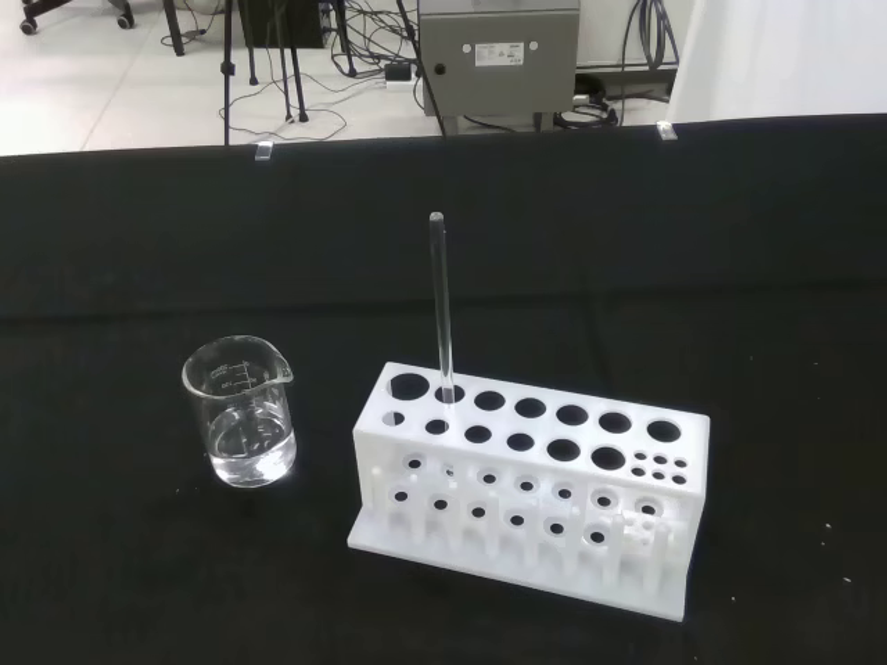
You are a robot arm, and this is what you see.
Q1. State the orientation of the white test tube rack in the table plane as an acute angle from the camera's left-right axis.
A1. Around 15°.

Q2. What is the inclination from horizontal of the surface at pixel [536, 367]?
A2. Around 0°.

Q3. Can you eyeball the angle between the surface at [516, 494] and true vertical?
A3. Around 2°.

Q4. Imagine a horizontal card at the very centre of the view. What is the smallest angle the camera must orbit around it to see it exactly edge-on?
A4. Around 40°.

